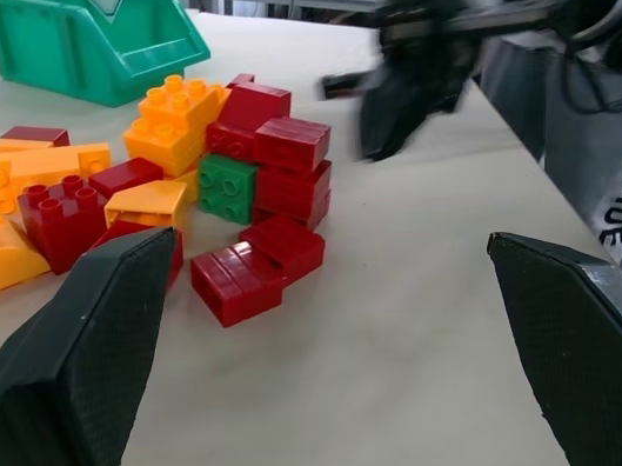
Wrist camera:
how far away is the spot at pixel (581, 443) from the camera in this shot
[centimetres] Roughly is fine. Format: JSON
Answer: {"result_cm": 7}
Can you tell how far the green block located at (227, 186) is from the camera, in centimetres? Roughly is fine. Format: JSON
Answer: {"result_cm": 23}
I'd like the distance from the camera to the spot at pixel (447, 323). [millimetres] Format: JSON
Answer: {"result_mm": 194}
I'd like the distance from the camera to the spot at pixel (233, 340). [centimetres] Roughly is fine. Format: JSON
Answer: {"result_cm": 18}
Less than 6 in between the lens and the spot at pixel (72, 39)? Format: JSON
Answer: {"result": false}
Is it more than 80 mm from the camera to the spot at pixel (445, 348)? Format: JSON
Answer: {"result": true}
